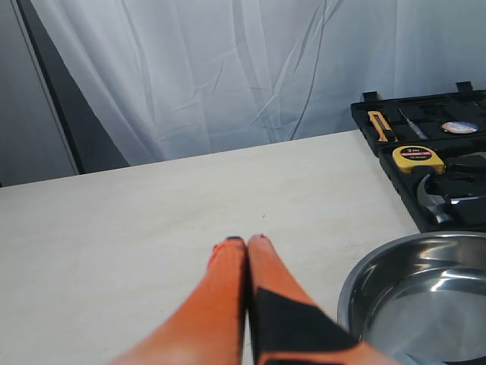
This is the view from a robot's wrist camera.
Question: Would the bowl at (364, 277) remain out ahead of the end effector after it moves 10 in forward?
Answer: Nope

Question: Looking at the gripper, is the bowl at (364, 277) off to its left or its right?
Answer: right

